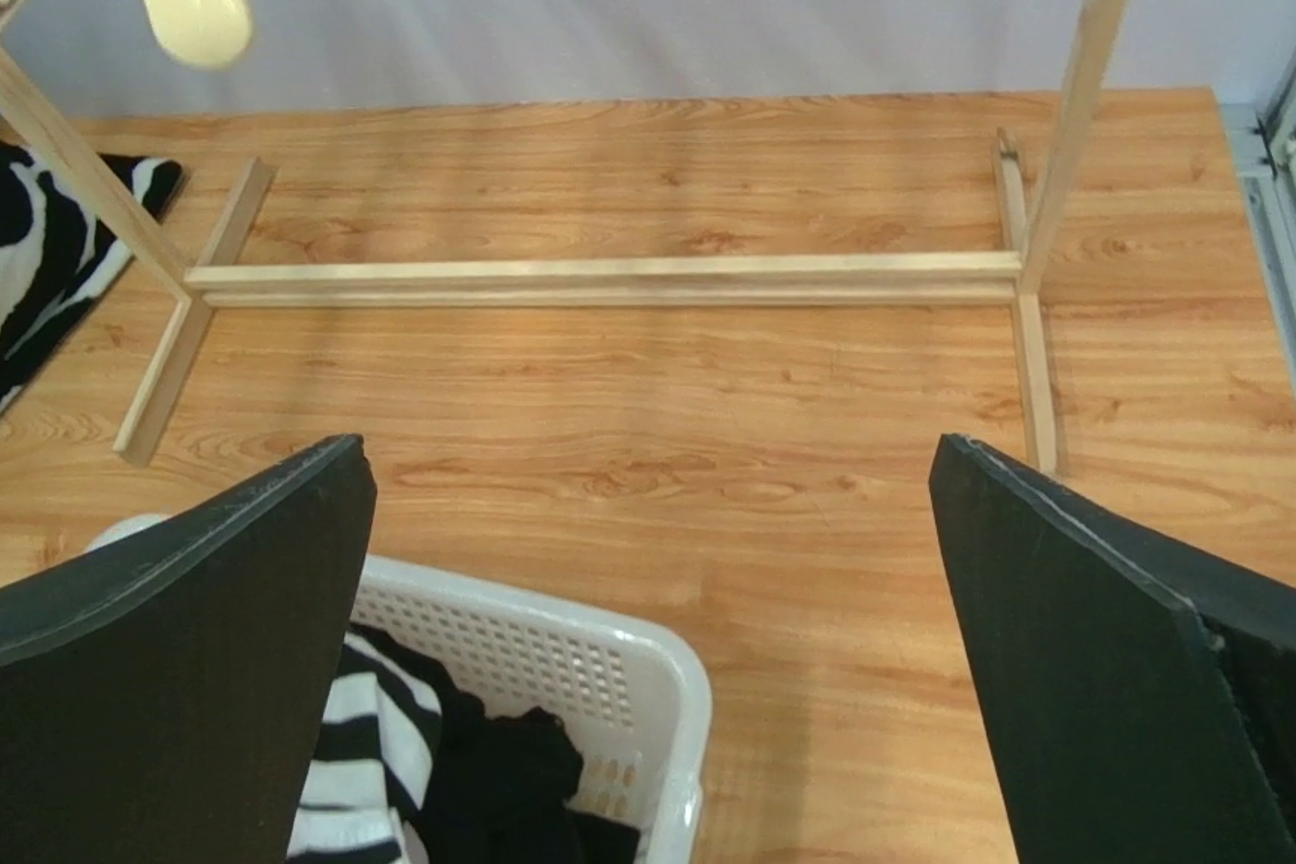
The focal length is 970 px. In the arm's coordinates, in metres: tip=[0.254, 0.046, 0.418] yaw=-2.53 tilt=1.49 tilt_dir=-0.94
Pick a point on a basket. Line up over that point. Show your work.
Basket: at (582, 661)
Where the gripper would land: (773, 841)
Error right in the picture: about -0.085 m
Error up in the picture: about 0.072 m
Picture right, in the arm's axes = (cos(yaw), sin(yaw)) = (cos(-2.53), sin(-2.53)) = (-0.819, -0.574)
Picture up, in the arm's axes = (-sin(yaw), cos(yaw)) = (0.574, -0.819)
Move = error right * picture right + error up * picture up = -0.085 * (-0.819, -0.574) + 0.072 * (0.574, -0.819) = (0.111, -0.010) m
New position = tip + move = (0.254, 0.046) + (0.111, -0.010) = (0.365, 0.036) m
Distance to move = sqrt(0.111^2 + (-0.010)^2) = 0.111 m
Lined up to begin with (within 0.02 m)? 0.111 >= 0.02, so no
